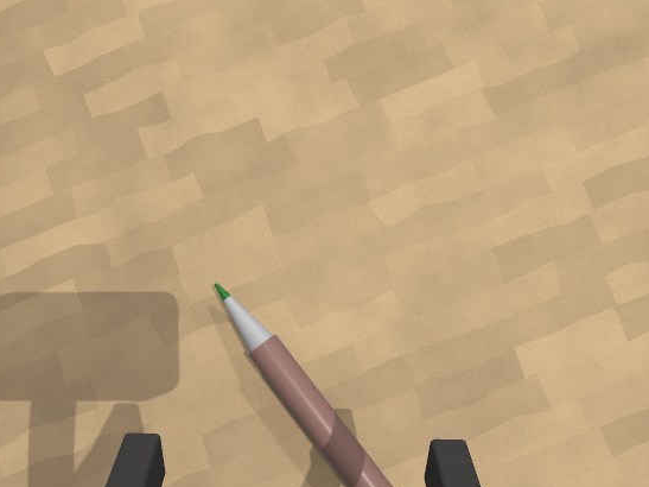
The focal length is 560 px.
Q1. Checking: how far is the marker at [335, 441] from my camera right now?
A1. The camera is separated from the marker at [335, 441] by 20.0 centimetres.

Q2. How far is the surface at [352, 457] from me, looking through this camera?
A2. The z-distance from the camera to the surface at [352, 457] is 19.9 centimetres.

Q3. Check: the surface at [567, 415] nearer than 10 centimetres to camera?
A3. no

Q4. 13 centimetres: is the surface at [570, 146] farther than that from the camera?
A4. yes

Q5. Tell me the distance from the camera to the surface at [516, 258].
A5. The camera's distance to the surface at [516, 258] comes out to 22.5 centimetres.

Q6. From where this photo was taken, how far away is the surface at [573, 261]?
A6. The surface at [573, 261] sits 22.5 centimetres from the camera.

